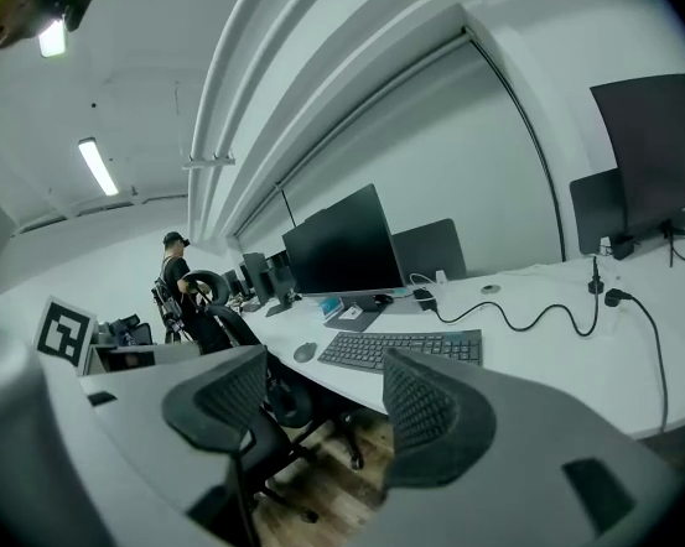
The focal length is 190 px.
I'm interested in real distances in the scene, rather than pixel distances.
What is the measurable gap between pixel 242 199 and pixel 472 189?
2098 millimetres

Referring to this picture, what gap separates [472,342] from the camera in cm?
35.7

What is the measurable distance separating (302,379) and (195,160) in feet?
5.205

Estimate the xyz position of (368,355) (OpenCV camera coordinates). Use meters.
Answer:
(0.069, 0.215, 0.471)

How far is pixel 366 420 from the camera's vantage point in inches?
39.13

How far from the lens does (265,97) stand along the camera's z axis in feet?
2.926

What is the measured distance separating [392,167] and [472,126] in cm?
45.9

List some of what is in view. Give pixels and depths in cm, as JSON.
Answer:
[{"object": "mouse", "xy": [305, 350], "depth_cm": 58.5}]

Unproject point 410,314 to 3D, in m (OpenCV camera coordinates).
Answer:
(0.232, 0.142, 0.622)

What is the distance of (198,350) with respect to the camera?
0.176 meters

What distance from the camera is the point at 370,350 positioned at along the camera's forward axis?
48.8cm

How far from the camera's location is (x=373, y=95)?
0.774 meters

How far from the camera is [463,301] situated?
22.01 inches

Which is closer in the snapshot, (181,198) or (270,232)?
(270,232)

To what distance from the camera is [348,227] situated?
58.4 cm

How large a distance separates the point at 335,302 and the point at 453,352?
60.8cm

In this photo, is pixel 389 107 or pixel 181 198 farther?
pixel 181 198

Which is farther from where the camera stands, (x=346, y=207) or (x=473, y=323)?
(x=346, y=207)
